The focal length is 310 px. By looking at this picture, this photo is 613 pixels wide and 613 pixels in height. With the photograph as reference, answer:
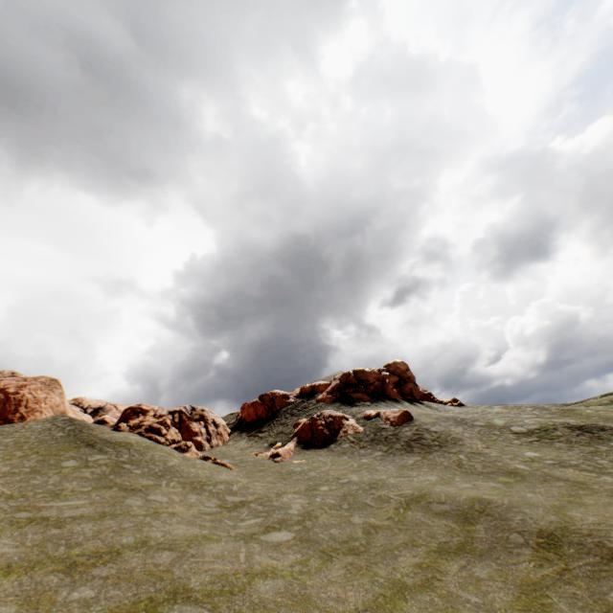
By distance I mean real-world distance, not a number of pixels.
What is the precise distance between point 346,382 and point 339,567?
31.5 m

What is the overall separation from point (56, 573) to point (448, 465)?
2230cm

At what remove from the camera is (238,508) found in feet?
53.6

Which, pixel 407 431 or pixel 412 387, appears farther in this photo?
pixel 412 387

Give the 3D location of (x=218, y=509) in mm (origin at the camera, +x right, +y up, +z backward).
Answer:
(-4559, -10539, -15945)

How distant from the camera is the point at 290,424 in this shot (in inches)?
1481

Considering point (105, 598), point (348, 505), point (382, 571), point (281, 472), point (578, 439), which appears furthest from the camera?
point (578, 439)

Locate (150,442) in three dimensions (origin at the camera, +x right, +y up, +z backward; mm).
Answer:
(-11973, -10500, -23578)

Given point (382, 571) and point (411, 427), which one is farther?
point (411, 427)

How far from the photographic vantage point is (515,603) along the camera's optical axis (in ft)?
30.3

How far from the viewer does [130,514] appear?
13.5 metres

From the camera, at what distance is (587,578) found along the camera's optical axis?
390 inches

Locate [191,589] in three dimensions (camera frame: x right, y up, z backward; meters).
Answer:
(-3.44, -8.45, -9.15)

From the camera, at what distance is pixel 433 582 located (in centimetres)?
1041

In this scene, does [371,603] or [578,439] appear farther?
[578,439]

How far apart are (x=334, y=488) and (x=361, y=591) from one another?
9749mm

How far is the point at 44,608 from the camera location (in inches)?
307

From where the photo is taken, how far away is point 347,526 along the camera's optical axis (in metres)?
14.6

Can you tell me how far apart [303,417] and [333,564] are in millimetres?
26974

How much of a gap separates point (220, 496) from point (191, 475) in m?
3.48

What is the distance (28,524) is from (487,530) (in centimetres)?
1841

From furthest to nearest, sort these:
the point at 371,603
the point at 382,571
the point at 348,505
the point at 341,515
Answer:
the point at 348,505
the point at 341,515
the point at 382,571
the point at 371,603

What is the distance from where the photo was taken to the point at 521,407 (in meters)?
43.1
